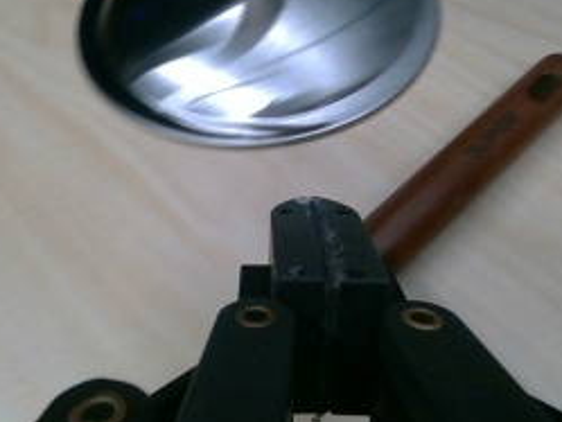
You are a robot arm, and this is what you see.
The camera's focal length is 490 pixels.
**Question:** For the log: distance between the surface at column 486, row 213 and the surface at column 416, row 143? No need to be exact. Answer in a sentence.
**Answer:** The straight-line distance between the surface at column 486, row 213 and the surface at column 416, row 143 is 3 centimetres.

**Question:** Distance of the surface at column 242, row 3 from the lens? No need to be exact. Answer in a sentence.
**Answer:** Relative to the camera, the surface at column 242, row 3 sits at a depth of 20 centimetres.

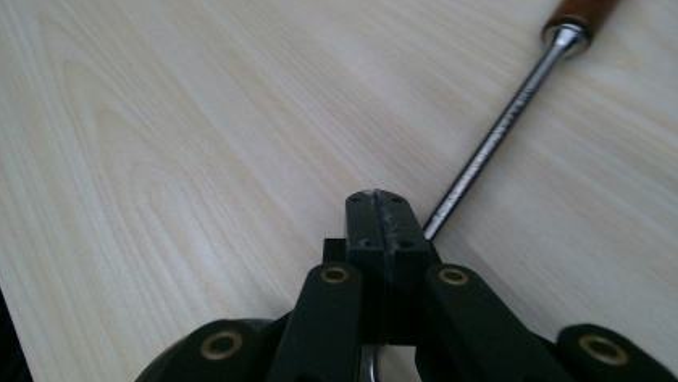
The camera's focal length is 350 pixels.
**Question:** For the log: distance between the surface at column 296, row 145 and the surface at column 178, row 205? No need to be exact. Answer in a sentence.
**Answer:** The straight-line distance between the surface at column 296, row 145 and the surface at column 178, row 205 is 5 centimetres.

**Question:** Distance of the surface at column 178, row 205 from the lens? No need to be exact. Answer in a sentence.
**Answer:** Relative to the camera, the surface at column 178, row 205 sits at a depth of 14 centimetres.

